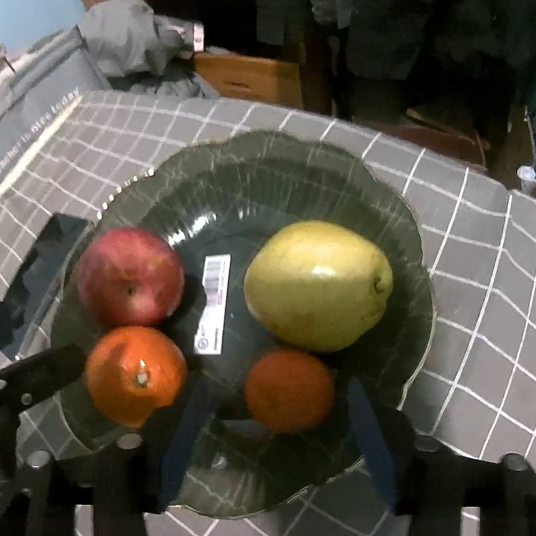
On a mirror-reversed display of this view, which side of the red apple would the smaller orange at (x=289, y=389) show up on, right or left? left
The smaller orange at (x=289, y=389) is not as close as the red apple to which side edge of the photo, right or left? left
